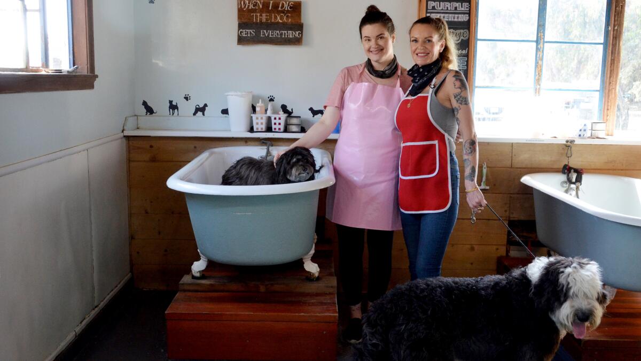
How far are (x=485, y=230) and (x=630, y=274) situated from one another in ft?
3.39

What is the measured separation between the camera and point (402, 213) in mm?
2381

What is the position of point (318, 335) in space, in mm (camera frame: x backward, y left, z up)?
(-2307, 8, -661)

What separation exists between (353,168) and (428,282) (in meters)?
0.87

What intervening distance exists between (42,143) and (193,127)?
1.33 meters

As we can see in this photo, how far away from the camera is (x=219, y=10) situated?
341 centimetres

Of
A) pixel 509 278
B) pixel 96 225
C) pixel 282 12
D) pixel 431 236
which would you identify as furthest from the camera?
pixel 282 12

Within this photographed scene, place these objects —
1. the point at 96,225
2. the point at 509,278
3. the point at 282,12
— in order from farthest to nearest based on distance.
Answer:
the point at 282,12 > the point at 96,225 > the point at 509,278

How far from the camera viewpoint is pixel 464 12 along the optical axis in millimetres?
3416

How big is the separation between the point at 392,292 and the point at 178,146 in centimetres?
199

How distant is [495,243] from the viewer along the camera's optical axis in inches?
134

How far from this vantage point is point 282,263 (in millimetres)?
2596

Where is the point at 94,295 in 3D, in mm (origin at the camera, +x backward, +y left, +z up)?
(-2836, 1186, -602)

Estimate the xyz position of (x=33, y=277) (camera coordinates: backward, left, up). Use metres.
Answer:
(-2.16, 1.15, -0.39)

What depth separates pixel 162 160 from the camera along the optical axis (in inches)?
132

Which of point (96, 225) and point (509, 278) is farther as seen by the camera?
point (96, 225)

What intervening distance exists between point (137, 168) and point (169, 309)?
4.34 feet

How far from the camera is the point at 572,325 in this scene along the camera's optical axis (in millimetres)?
1665

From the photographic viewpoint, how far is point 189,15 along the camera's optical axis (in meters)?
3.41

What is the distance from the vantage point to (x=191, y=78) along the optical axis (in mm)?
3479

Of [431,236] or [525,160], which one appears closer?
[431,236]

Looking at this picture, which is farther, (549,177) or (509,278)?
(549,177)

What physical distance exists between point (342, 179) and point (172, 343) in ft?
3.48
